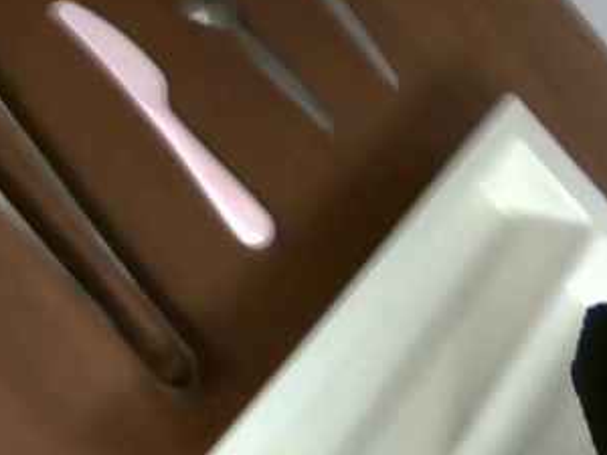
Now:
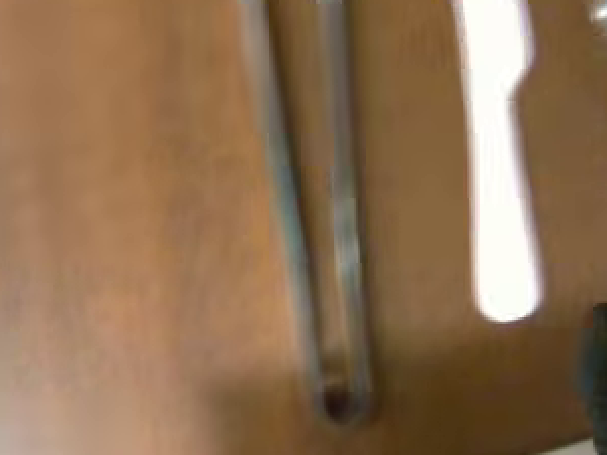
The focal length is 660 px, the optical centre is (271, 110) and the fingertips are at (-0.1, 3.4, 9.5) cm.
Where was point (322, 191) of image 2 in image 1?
[79, 239]
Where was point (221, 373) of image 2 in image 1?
[87, 414]
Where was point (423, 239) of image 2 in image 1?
[171, 227]
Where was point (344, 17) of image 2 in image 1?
[13, 114]
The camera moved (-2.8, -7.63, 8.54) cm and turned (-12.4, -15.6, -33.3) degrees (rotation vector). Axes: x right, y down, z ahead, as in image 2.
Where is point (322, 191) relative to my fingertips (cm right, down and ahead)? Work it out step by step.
Match in image 1: (79, 239)
Lens distortion: small
Corrected for the turn = (79, 239) rotated by (12.4, 15.6, 33.3) degrees = (258, 29)
Disparity in y = 29 - 191 = -162 px
Pixels from centre = 29 - 110 = -81 px
Depth = (focal length * move down - pixels from centre * move ahead) / disparity = (660 * (-7.63) - (-81) * 8.54) / (-162) = (-5035.8 - (-691.74)) / (-162) = -4344.06 / (-162) = 26.8 cm
Right of the camera = (x - centre x) * depth / focal length = (322 - 271) * 26.8 / 660 = 2.1 cm
Down from the camera = (y - centre y) * depth / focal length = (191 - 110) * 26.8 / 660 = 3.3 cm
Offset = (right, down, depth) - fingertips = (2.1, 3.3, 26.8) - (-0.1, 3.4, 9.5) = (2.2, -0.1, 17.3) cm
Would closing now pinch that exact spot? no
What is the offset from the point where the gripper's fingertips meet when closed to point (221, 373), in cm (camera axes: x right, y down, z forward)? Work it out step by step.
Match in image 1: (87, 414)
Lens distortion: small
Corrected for the turn = (87, 414) rotated by (12.4, 15.6, 33.3) degrees = (185, 165)
Disparity in y = 165 - 373 = -208 px
Pixels from centre = 165 - 110 = 55 px
Depth = (focal length * move down - pixels from centre * move ahead) / disparity = (660 * (-7.63) - 55 * 8.54) / (-208) = (-5035.8 - 469.7) / (-208) = -5505.5 / (-208) = 26.5 cm
Right of the camera = (x - centre x) * depth / focal length = (221 - 271) * 26.5 / 660 = -2.0 cm
Down from the camera = (y - centre y) * depth / focal length = (373 - 110) * 26.5 / 660 = 10.6 cm
Offset = (right, down, depth) - fingertips = (-2.0, 10.6, 26.5) - (-0.1, 3.4, 9.5) = (-1.9, 7.2, 17.0) cm
Would closing now pinch that exact spot? no
